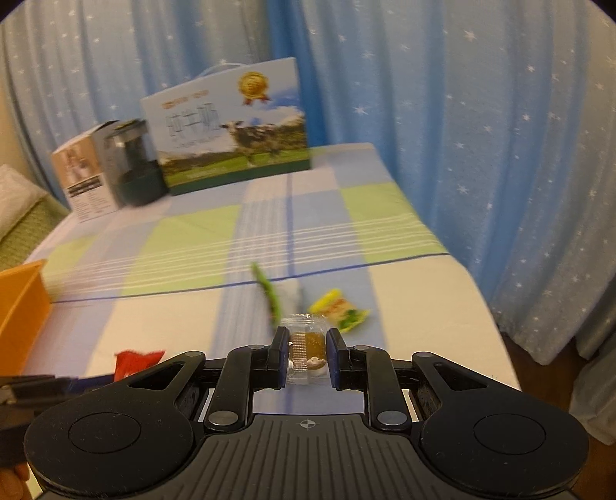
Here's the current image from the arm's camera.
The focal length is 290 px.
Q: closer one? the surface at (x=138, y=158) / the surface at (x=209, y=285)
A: the surface at (x=209, y=285)
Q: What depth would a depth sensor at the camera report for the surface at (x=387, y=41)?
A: roughly 440 millimeters
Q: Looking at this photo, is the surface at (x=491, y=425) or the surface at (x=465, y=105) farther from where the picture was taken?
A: the surface at (x=465, y=105)
